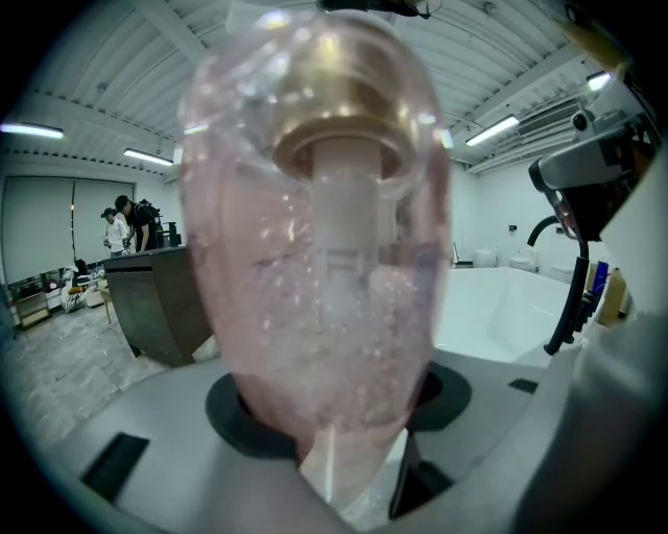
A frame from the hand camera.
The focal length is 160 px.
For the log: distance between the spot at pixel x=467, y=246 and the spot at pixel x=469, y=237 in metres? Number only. 0.25
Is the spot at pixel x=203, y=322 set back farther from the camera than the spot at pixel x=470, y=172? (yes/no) No
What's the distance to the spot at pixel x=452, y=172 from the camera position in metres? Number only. 3.01
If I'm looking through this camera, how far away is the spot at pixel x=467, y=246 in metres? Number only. 3.34
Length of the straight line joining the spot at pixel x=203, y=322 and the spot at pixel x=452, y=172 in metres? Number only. 5.00
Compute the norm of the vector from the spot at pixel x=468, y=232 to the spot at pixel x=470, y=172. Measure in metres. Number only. 1.57
